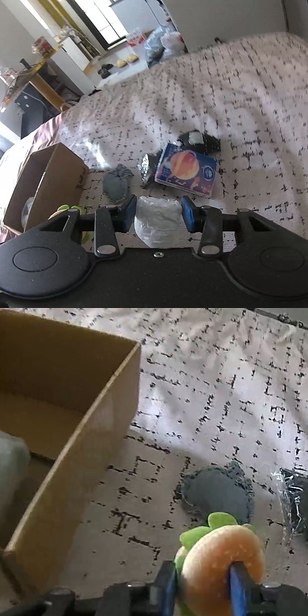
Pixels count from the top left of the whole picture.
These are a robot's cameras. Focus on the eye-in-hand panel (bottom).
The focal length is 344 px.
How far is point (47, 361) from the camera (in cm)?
26.9
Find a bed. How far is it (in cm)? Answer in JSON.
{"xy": [301, 387], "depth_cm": 42.8}
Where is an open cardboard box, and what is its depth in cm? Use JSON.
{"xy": [112, 401], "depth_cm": 22.2}
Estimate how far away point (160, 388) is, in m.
0.356
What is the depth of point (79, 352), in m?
0.258
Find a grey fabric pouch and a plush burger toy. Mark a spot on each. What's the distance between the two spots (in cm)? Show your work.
Grey fabric pouch: at (216, 493), depth ≈ 27.1 cm
Plush burger toy: at (219, 572), depth ≈ 13.5 cm
Difference across the image ≈ 2.9 cm
Depth difference = 27.1 - 13.5 = 13.6 cm
Straight-line distance = √(difference across the image² + depth difference²) = √(2.9² + 13.6²) = 13.9 cm
